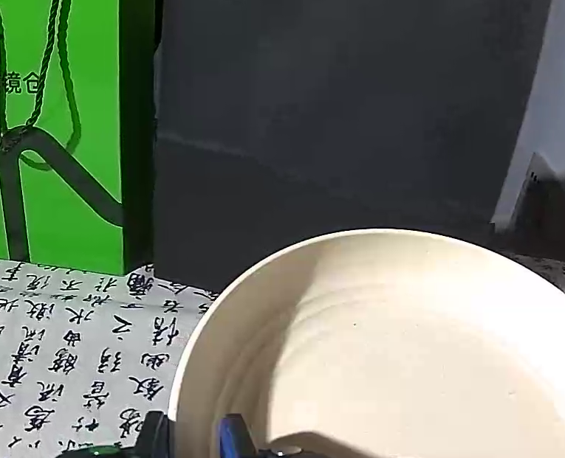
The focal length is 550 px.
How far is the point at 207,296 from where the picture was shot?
1.539ft

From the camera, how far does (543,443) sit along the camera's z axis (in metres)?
0.203

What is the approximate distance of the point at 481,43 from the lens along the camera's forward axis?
33.5 cm

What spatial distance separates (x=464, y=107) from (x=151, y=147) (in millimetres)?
257

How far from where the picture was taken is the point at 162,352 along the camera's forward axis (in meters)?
0.406

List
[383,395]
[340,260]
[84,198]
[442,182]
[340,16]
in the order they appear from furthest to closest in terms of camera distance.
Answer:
[84,198]
[442,182]
[340,16]
[340,260]
[383,395]

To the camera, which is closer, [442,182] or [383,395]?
[383,395]

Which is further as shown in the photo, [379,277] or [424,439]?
[379,277]

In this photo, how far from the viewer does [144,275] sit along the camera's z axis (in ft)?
1.583

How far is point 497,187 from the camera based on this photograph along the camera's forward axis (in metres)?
0.377

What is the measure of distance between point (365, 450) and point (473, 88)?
0.257 metres

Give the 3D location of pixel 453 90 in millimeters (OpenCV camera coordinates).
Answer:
(117, -95, 354)

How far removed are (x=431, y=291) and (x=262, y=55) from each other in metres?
0.213

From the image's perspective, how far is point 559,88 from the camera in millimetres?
1364

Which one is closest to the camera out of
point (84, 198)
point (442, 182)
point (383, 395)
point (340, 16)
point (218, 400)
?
point (218, 400)

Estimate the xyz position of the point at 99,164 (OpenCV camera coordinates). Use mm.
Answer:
(-146, -54, 426)

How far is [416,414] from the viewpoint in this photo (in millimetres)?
205

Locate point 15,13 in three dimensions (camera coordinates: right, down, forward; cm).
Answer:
(-19.5, -17.1, 36.4)

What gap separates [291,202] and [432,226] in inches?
4.24

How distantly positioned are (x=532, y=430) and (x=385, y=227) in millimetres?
222

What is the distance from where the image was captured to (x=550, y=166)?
1.378 meters

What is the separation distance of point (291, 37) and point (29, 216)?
0.274 metres

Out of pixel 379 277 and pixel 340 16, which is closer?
pixel 379 277
